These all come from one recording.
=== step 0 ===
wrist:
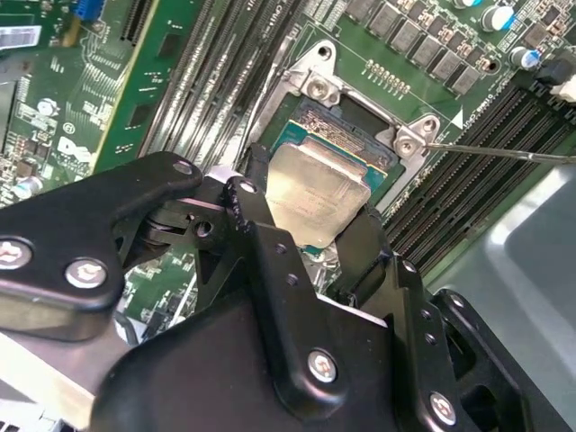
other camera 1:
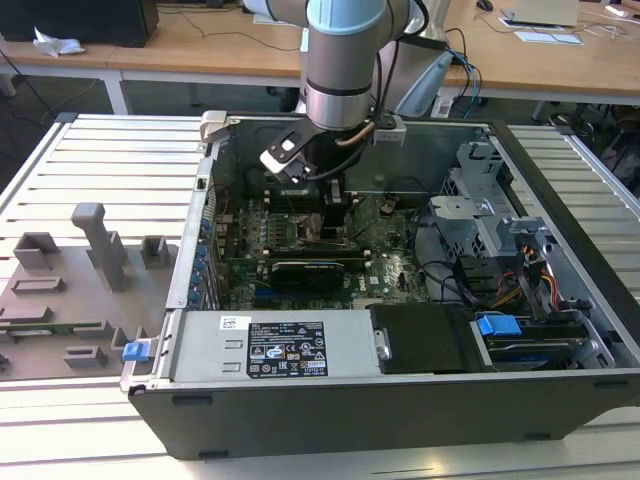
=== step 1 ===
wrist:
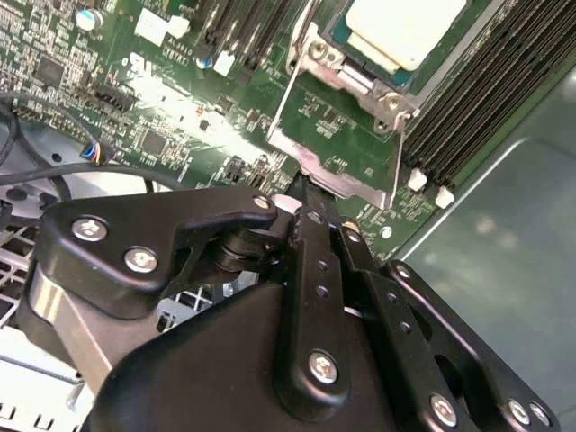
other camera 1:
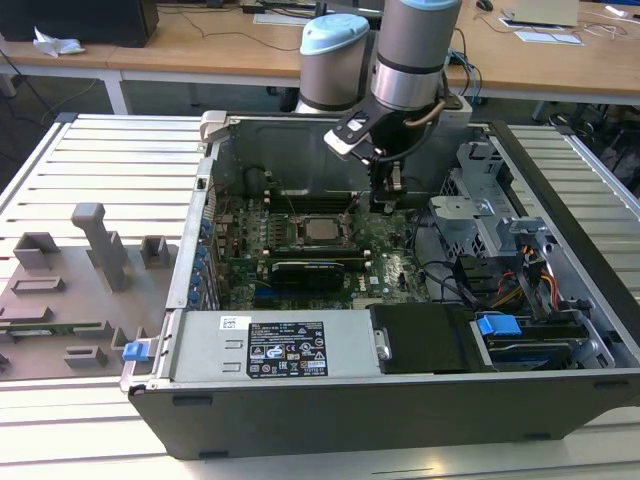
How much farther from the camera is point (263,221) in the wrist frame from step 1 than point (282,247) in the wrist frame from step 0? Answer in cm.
2.5
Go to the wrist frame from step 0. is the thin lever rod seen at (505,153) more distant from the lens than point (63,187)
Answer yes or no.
Yes
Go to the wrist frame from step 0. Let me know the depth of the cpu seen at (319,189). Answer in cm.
14.3
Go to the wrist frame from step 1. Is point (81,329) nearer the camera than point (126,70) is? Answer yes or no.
Yes
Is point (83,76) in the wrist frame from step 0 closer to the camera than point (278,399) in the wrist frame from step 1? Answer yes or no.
No
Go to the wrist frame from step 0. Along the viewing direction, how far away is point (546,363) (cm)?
13.0
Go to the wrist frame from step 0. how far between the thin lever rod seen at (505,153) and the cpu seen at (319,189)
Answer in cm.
6.5
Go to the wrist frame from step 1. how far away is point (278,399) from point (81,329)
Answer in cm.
3.7
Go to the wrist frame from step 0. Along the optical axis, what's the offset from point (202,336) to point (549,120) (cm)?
8.8
